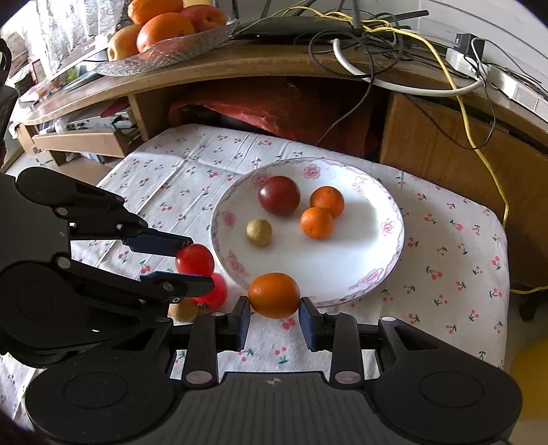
Does the orange fruit @ [273, 294] surpass 7 cm in width? Reply YES or NO. -> NO
camera to the dark red tomato @ [192, 260] distance pls
Use centimeters. Answer in a sentence. -> The depth at the dark red tomato @ [192, 260] is 17.2 cm.
What's the z-distance of the white plate @ [334, 271] from the camera, in centimeters? Answer in a sentence. -> The z-distance from the camera to the white plate @ [334, 271] is 22.3 cm.
